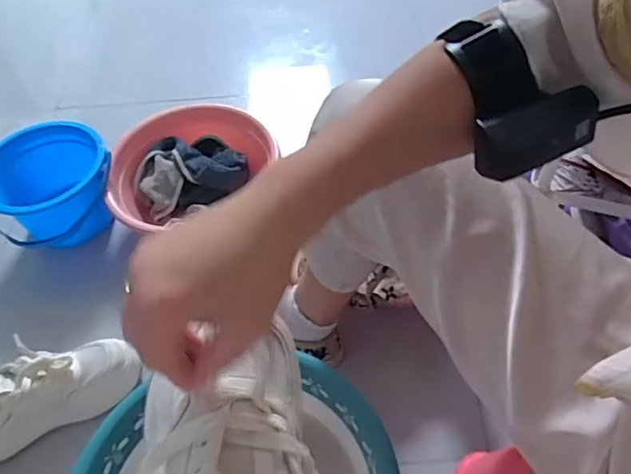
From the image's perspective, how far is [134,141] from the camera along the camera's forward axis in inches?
40.94

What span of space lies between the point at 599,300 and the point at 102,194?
792 millimetres

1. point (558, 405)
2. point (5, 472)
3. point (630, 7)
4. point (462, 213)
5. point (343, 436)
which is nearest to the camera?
point (630, 7)

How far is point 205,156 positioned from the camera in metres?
1.037

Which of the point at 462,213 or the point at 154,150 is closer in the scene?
the point at 462,213

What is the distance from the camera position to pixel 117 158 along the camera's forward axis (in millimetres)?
1036

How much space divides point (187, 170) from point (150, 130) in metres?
0.108

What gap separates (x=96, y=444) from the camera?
67.0cm

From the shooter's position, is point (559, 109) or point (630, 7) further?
point (559, 109)

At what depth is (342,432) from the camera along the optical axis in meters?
0.719

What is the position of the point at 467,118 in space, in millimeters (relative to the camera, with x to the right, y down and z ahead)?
(86, -67, 305)

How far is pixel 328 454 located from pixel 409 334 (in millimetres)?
290

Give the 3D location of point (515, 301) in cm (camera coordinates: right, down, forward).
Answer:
(15.4, 4.9, 41.5)

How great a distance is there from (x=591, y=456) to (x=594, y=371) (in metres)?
0.072

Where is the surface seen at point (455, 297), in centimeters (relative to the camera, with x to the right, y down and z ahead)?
(11.9, 5.1, 46.2)

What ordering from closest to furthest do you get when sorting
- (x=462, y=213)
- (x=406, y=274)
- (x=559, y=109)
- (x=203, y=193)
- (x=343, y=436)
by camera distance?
(x=559, y=109)
(x=462, y=213)
(x=406, y=274)
(x=343, y=436)
(x=203, y=193)

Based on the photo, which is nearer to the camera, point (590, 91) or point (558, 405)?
point (590, 91)

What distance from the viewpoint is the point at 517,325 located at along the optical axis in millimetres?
410

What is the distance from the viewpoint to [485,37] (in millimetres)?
299

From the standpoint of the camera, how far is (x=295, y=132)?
2.023 m

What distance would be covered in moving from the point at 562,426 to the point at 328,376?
1.146ft

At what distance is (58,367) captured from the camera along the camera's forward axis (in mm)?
777

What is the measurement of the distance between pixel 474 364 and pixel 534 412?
8.1cm
